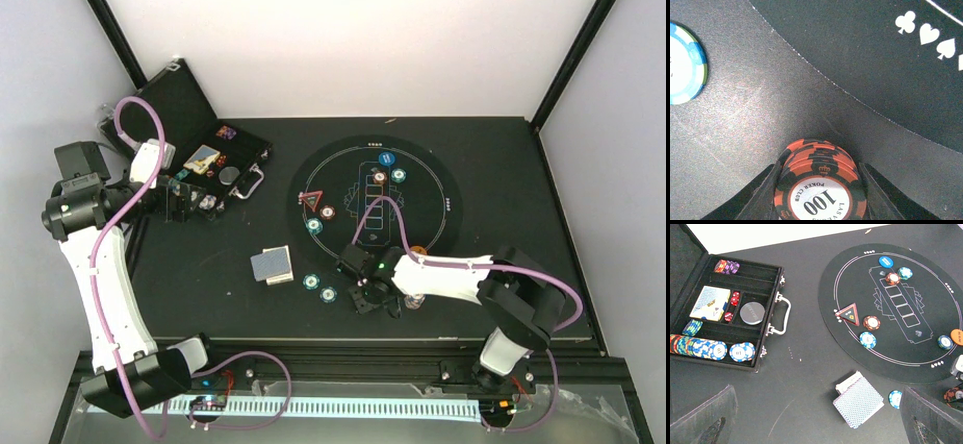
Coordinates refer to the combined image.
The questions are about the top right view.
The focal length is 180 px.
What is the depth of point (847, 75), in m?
0.084
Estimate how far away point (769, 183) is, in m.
0.071
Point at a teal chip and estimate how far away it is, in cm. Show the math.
Pixel: (684, 64)
Opposite edges: (689, 31), (689, 100)
Span in pixels = 100 - 31 = 69 px
True span ≈ 3.3 cm
Depth = focal length * true span / span in pixels = 180 * 3.3 / 69 = 8.6 cm
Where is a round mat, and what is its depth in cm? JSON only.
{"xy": [876, 59], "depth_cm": 8.1}
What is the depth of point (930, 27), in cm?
7.7
